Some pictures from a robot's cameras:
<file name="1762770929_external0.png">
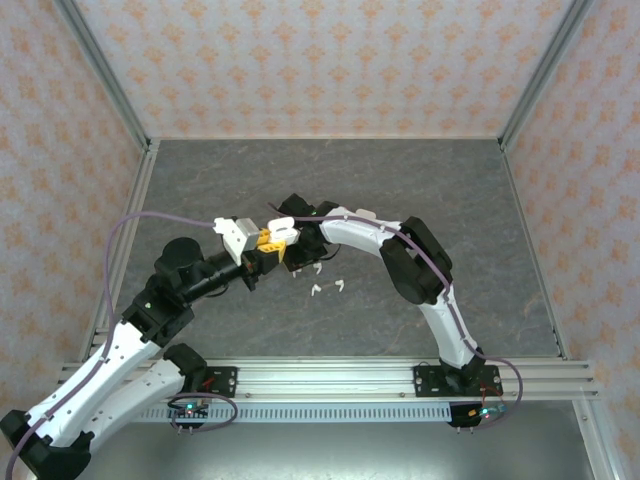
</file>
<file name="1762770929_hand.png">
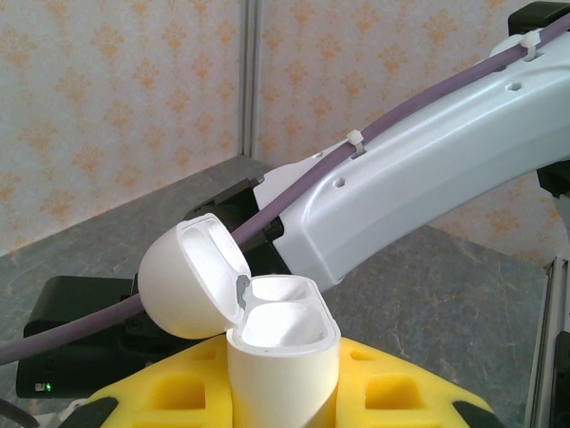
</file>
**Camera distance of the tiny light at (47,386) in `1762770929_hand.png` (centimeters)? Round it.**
20 centimeters

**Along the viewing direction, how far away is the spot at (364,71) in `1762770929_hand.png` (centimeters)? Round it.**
76 centimeters

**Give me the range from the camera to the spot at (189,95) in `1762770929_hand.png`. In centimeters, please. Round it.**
80 centimeters

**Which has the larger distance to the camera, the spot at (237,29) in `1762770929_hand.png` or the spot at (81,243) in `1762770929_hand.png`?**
The spot at (237,29) in `1762770929_hand.png`

